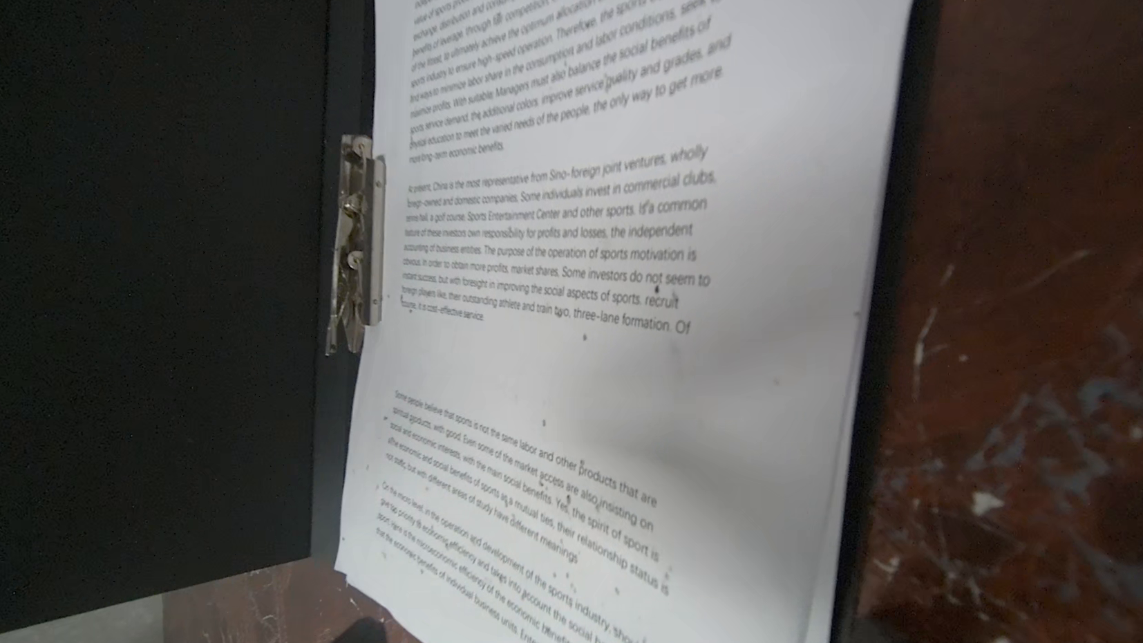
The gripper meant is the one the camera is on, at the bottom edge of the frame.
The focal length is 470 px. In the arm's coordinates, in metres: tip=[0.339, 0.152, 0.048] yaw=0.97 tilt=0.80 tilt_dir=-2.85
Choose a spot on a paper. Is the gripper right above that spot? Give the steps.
Paper: pixel (631, 137)
Spot straight below the gripper: (687, 583)
Error right in the picture ≈ -0.015 m
Error up in the picture ≈ 0.110 m
Picture right, in the arm's axes = (cos(yaw), sin(yaw)) = (cos(0.97), sin(0.97)) = (0.565, 0.825)
Picture up, in the arm's axes = (-sin(yaw), cos(yaw)) = (-0.825, 0.565)
Move = error right × picture right + error up × picture up = -0.015 × (0.565, 0.825) + 0.110 × (-0.825, 0.565) = (-0.099, 0.050) m
New position = tip + move = (0.339, 0.152) + (-0.099, 0.050) = (0.240, 0.202) m
Length of the move = √((-0.099)² + 0.050²) = 0.111 m
Lined up (within 0.02 m)? 0.111 ≥ 0.02, so no
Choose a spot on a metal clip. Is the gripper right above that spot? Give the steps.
Metal clip: pixel (355, 270)
Spot straight below the gripper: (687, 583)
Error right in the picture ≈ -0.168 m
Error up in the picture ≈ 0.095 m
Picture right, in the arm's axes = (cos(yaw), sin(yaw)) = (cos(0.97), sin(0.97)) = (0.565, 0.825)
Picture up, in the arm's axes = (-sin(yaw), cos(yaw)) = (-0.825, 0.565)
Move = error right × picture right + error up × picture up = -0.168 × (0.565, 0.825) + 0.095 × (-0.825, 0.565) = (-0.173, -0.085) m
New position = tip + move = (0.339, 0.152) + (-0.173, -0.085) = (0.166, 0.067) m
Length of the move = √((-0.173)² + (-0.085)²) = 0.193 m
Lined up (within 0.02 m)? 0.193 ≥ 0.02, so no
